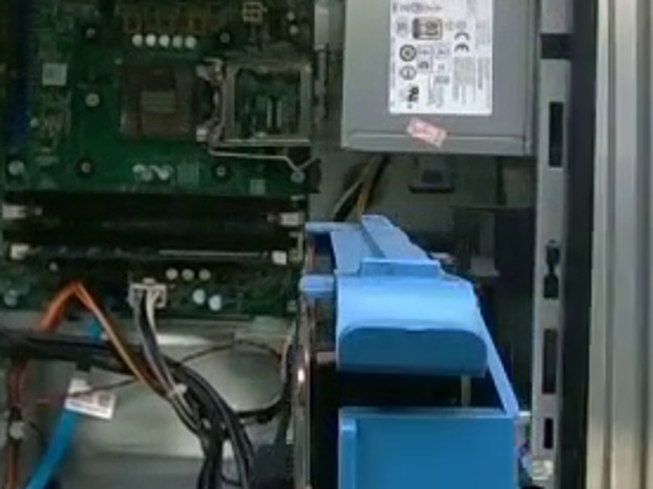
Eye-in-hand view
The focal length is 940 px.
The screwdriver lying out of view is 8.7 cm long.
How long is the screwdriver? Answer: The screwdriver is 8.7 cm long.
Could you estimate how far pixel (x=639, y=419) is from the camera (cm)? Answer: 56.9cm.
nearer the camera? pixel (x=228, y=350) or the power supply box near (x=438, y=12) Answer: The power supply box near (x=438, y=12).
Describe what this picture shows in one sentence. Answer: The picture shows the inside of an open computer case, with a green circuit board, a labelled grey metal box, cables and a blue plastic bracket.
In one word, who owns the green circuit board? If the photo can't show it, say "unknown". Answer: Unknown
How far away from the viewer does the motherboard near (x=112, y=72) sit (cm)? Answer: 51.5cm.
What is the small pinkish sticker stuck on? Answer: The small pinkish sticker is on the grey metal box with the white label.
